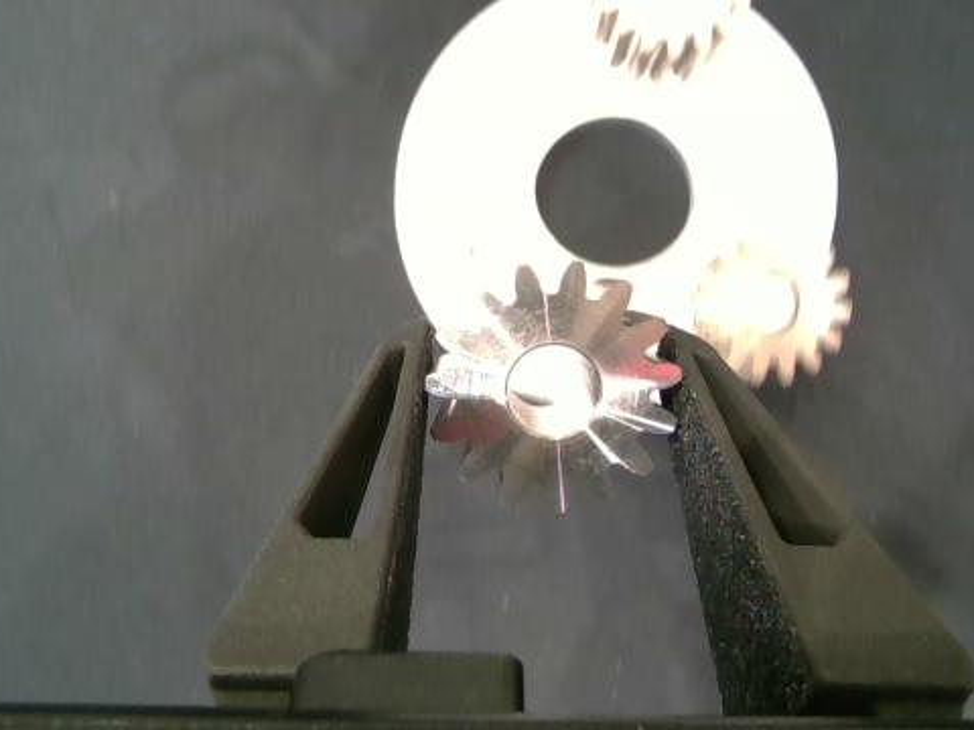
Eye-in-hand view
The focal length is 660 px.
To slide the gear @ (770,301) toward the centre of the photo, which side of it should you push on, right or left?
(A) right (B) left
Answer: (A)
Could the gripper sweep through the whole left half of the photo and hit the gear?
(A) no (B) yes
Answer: (A)
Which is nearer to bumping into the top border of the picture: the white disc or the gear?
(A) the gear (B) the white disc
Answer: (B)
